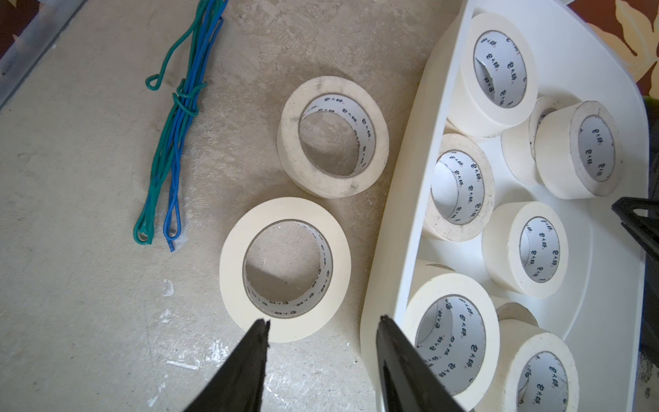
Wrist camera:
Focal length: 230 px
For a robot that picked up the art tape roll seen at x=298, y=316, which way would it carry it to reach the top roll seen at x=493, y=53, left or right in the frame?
Right.
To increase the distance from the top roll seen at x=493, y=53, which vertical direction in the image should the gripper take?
Down.
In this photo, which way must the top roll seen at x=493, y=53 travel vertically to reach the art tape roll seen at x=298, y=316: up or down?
Down.
